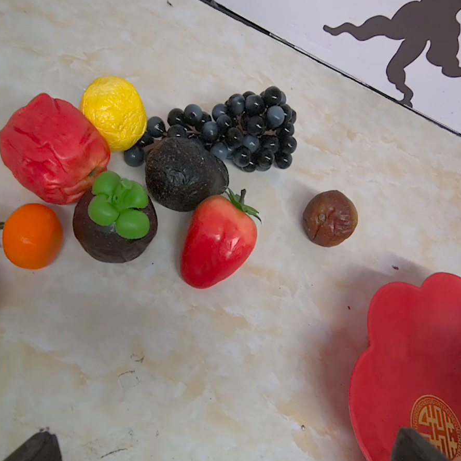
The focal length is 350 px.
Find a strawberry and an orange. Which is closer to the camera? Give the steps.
Strawberry: pixel (221, 239), depth ~ 27.7 cm
Orange: pixel (31, 233), depth ~ 23.5 cm
Comparison: 23.5 < 27.7
Closer to the camera: orange
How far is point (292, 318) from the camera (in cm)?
31.6
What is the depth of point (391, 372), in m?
0.32
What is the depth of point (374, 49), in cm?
53.0
